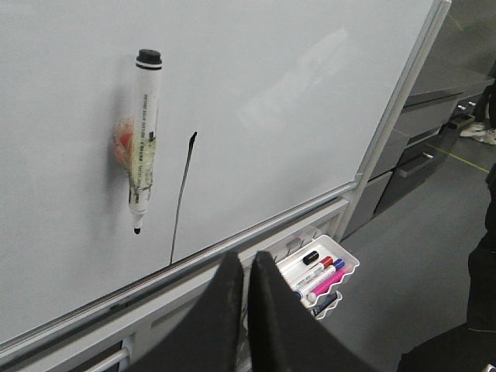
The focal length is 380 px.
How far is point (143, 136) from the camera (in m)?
0.251
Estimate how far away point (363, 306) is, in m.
1.625
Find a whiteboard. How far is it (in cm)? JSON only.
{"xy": [283, 84], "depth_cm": 37.5}
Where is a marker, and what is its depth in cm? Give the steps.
Location: (149, 62)
Opposite edges: (132, 141), (155, 142)
Apparent span = sqrt((155 - 132)**2 + (142 - 141)**2) = 23 px
Physical span ~ 1.5 cm
Depth = focal length * physical span / apparent span = 380 * 1.5 / 23 = 24.8 cm
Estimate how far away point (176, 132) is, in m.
0.301
